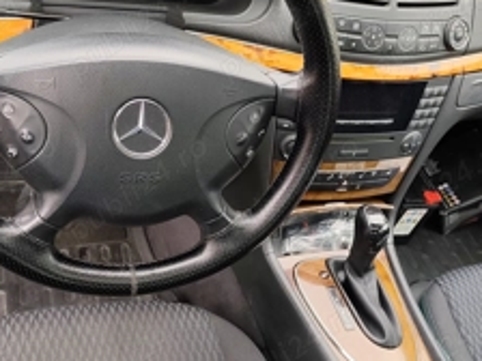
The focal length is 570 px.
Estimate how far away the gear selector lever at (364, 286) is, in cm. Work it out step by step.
Edge pixels: (363, 206), (378, 346)
True size ≈ 20.0 cm
Size in the image = √((378 - 363)² + (346 - 206)²) = 141 px
Distance = focal length × true size / size in the image = 570 × 20.0 / 141 = 80.9 cm
